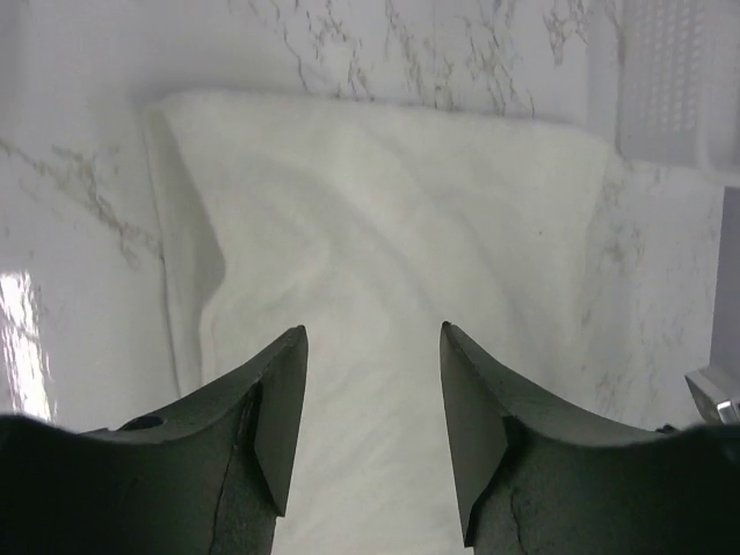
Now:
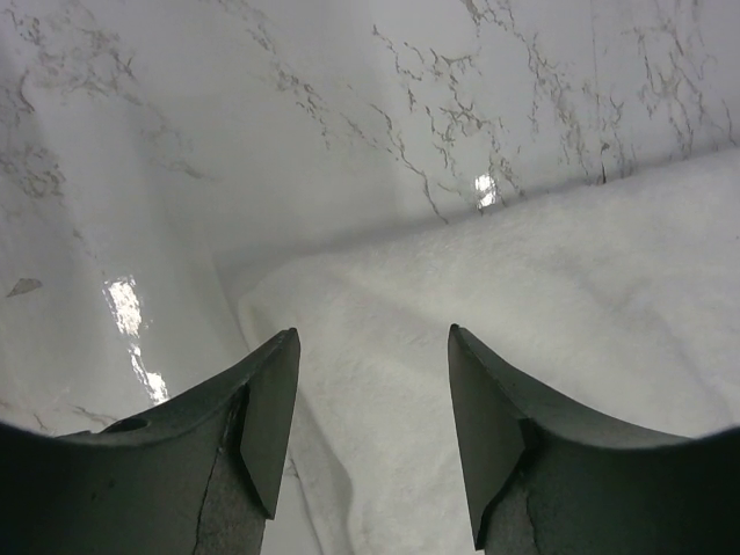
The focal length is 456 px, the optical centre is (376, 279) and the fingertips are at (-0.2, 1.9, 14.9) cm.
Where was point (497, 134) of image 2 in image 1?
[357, 50]
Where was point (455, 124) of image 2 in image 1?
[326, 31]
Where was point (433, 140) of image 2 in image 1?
[309, 36]
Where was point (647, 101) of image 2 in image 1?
[471, 69]
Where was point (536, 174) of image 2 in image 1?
[384, 89]
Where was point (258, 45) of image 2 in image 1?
out of view
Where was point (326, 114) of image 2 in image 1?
out of view
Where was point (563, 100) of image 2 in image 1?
[408, 44]
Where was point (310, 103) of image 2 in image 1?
out of view
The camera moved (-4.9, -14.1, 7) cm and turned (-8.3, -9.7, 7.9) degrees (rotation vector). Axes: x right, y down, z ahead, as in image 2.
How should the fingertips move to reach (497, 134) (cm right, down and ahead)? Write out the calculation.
In image 1: (357, 50)
Lens distortion: small
Corrected for the turn = (357, 50) rotated by (8.3, 9.7, -7.9) degrees = (397, -40)
Shift in y = -40 − 134 = -174 px
Pixels from centre = -40 − 279 = -319 px
Depth = (focal length × move down − pixels from centre × move ahead) / shift = (456 × (-14.1) − (-319) × 7) / (-174) = (-6429.6 − (-2233)) / (-174) = -4196.6 / (-174) = 24.1 cm
Right of the camera = (x − centre x) × depth / focal length = (497 − 376) × 24.1 / 456 = 6.4 cm
Down from the camera = (y − centre y) × depth / focal length = (134 − 279) × 24.1 / 456 = -7.7 cm
From the fingertips = (right, down, depth) − fingertips = (6.4, -7.7, 24.1) − (-0.2, 1.9, 14.9) = (6.6, -9.6, 9.2) cm
Between the fingers? no
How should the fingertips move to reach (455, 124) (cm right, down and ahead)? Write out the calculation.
In image 1: (326, 31)
Lens distortion: small
Corrected for the turn = (326, 31) rotated by (8.3, 9.7, -7.9) degrees = (361, -54)
Shift in y = -54 − 124 = -178 px
Pixels from centre = -54 − 279 = -333 px
Depth = (focal length × move down − pixels from centre × move ahead) / shift = (456 × (-14.1) − (-333) × 7) / (-178) = (-6429.6 − (-2331)) / (-178) = -4098.6 / (-178) = 23.0 cm
Right of the camera = (x − centre x) × depth / focal length = (455 − 376) × 23.0 / 456 = 4.0 cm
Down from the camera = (y − centre y) × depth / focal length = (124 − 279) × 23.0 / 456 = -7.8 cm
From the fingertips = (right, down, depth) − fingertips = (4.0, -7.8, 23.0) − (-0.2, 1.9, 14.9) = (4.2, -9.7, 8.1) cm
Between the fingers? no
